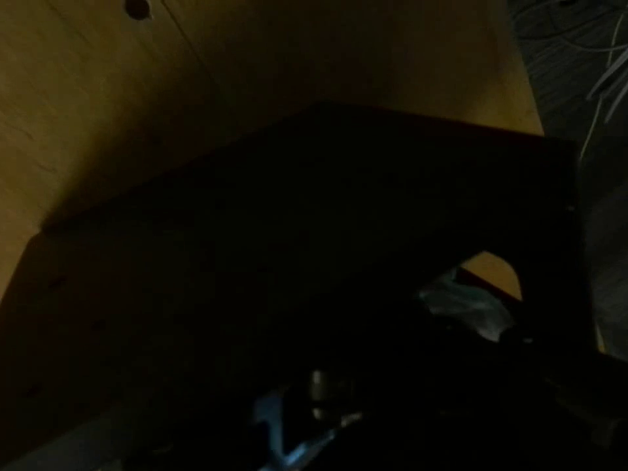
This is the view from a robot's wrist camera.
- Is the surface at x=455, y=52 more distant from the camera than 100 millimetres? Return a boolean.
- True
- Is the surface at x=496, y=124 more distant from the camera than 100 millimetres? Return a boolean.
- True
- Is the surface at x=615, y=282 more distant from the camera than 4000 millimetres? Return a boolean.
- False
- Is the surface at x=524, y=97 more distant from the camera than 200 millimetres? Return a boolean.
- True
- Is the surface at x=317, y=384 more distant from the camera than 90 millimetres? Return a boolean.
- True
